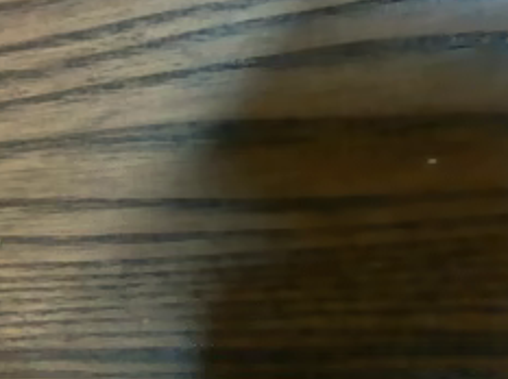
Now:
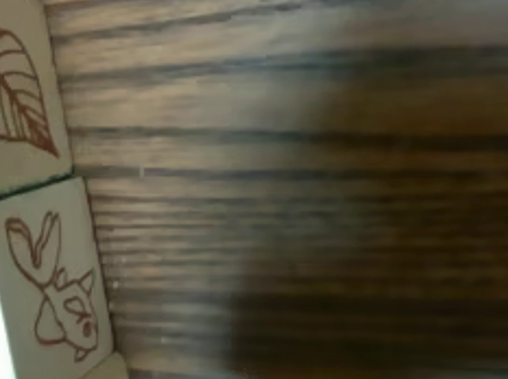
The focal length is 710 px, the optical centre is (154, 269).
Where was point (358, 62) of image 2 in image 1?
[177, 134]
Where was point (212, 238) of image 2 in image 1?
[67, 299]
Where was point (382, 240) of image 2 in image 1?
[215, 296]
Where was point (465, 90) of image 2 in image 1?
[271, 158]
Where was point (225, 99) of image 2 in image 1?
[65, 170]
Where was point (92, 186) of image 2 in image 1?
out of view
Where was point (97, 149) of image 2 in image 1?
out of view
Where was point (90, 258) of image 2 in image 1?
out of view
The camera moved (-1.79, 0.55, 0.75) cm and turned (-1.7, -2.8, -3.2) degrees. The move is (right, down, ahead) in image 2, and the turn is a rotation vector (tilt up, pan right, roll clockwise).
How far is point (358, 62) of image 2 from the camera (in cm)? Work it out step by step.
Same point in image 1: (177, 134)
Lens distortion: small
Corrected for the turn = (177, 134) rotated by (1.7, 2.8, 3.2) degrees = (220, 114)
Disparity in x = 220 - 358 = -138 px
Pixels from centre = 220 - 154 = 66 px
Depth = (focal length * move right - pixels from centre * move ahead) / disparity = (710 * (-1.79) - 66 * 0.75) / (-138) = (-1270.9 - 49.5) / (-138) = -1320.4 / (-138) = 9.6 cm
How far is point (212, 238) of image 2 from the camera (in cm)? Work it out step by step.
Same point in image 1: (67, 299)
Lens distortion: small
Corrected for the turn = (67, 299) rotated by (1.7, 2.8, 3.2) degrees = (101, 274)
Disparity in x = 101 - 212 = -111 px
Pixels from centre = 101 - 154 = -53 px
Depth = (focal length * move right - pixels from centre * move ahead) / disparity = (710 * (-1.79) - (-53) * 0.75) / (-111) = (-1270.9 - (-39.75)) / (-111) = -1231.15 / (-111) = 11.1 cm
